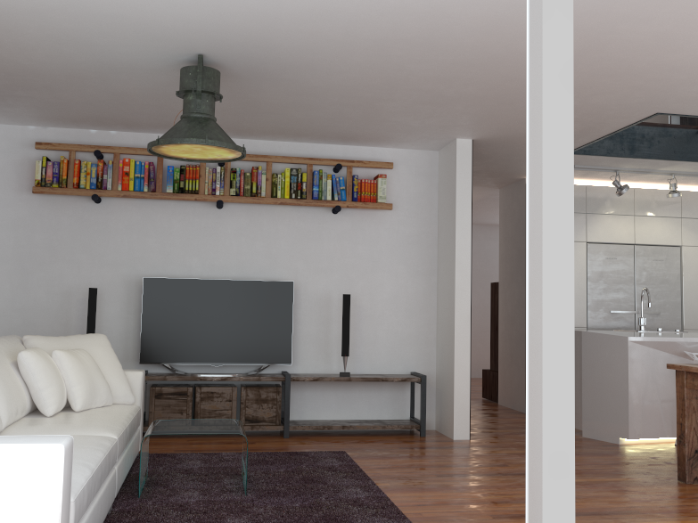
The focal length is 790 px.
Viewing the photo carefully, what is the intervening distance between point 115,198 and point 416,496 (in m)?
3.71

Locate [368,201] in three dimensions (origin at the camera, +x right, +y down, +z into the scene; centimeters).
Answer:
(17, -52, 688)

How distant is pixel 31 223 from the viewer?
6.55 m

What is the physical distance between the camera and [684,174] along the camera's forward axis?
312 inches

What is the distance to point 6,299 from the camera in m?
6.48

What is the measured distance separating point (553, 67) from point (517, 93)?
3.33 m

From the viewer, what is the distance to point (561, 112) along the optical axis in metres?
2.03

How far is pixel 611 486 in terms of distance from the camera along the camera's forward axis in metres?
4.80

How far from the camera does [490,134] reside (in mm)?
6484

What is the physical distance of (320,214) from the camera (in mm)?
6963

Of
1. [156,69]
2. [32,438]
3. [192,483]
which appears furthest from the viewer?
[156,69]

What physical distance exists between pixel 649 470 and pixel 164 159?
14.7ft

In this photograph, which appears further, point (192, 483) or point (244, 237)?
point (244, 237)

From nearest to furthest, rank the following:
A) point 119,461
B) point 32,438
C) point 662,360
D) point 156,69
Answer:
point 32,438 → point 119,461 → point 156,69 → point 662,360

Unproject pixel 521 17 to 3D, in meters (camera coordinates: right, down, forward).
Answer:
(0.86, -1.22, 3.89)

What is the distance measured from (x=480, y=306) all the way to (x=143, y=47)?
9300mm

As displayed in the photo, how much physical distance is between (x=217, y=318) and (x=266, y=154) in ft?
4.90

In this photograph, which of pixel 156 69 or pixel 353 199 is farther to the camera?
pixel 353 199

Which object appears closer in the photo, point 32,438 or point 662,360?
point 32,438

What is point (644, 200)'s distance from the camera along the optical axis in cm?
857

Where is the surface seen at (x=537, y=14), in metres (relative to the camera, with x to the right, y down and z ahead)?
(0.50, -0.66, 2.07)

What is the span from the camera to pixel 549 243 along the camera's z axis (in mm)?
2007

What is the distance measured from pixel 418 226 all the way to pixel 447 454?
217 centimetres
